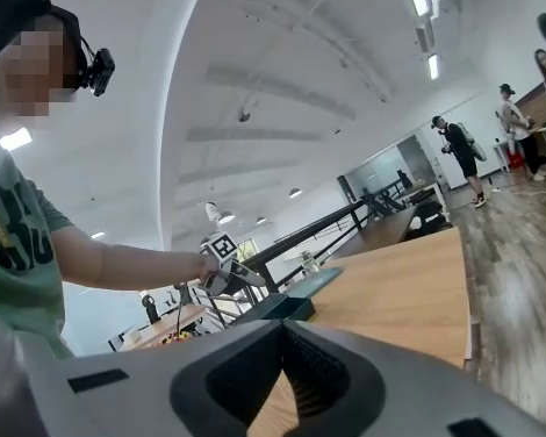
Is the distance from the camera to the spot at pixel (417, 186) greater than the distance to the spot at pixel (267, 287)? Yes.
The spot at pixel (212, 109) is how far from the camera, in metres? 2.89
Check: the spot at pixel (258, 123) nearer than 2m to camera? No.
The spot at pixel (258, 123) and the spot at pixel (267, 287): distance, in metres? 3.87
For this image, determine the depth of the spot at pixel (146, 240). I need it in metres. 4.39
